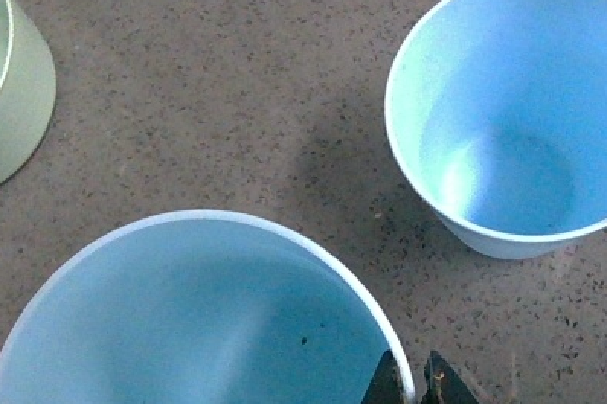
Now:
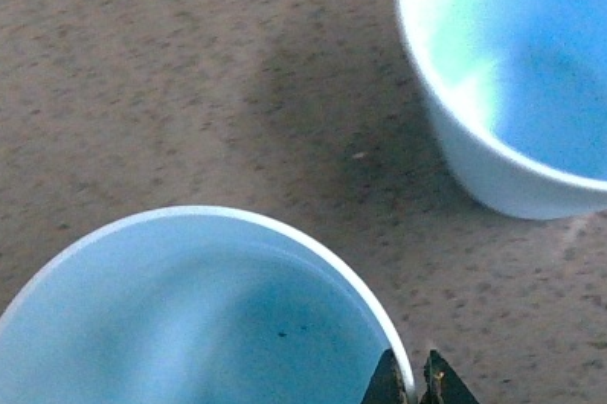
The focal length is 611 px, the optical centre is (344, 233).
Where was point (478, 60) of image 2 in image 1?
[461, 141]
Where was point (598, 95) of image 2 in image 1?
[558, 161]
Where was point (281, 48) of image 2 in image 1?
[314, 136]
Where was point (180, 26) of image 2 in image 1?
[238, 123]
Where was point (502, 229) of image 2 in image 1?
[489, 268]
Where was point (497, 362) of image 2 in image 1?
[490, 371]
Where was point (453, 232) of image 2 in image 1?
[452, 272]
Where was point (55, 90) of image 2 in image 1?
[146, 176]
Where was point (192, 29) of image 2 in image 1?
[247, 125]
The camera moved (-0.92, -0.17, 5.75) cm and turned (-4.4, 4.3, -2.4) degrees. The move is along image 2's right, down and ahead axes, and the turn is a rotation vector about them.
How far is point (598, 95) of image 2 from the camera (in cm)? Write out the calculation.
In image 1: (558, 161)
Lens distortion: small
With the camera's turn undone = (558, 161) rotated by (4.4, -4.3, 2.4) degrees = (514, 123)
Parallax in x = 514 - 598 = -84 px
Pixels from centre = 514 - 344 = 170 px
Depth = (focal length * move right - pixels from centre * move ahead) / parallax = (611 * (-0.92) - 170 * 5.75) / (-84) = (-562.12 - 977.5) / (-84) = -1539.62 / (-84) = 18.3 cm
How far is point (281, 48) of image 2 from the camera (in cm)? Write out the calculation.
In image 1: (314, 136)
Lens distortion: small
With the camera's turn undone = (314, 136) rotated by (4.4, -4.3, 2.4) degrees = (272, 84)
Parallax in y = 84 - 48 = 36 px
Pixels from centre = 84 - 233 = -149 px
Depth = (focal length * move down - pixels from centre * move ahead) / parallax = (611 * (-0.17) - (-149) * 5.75) / 36 = (-103.87 - (-856.75)) / 36 = 752.88 / 36 = 20.9 cm
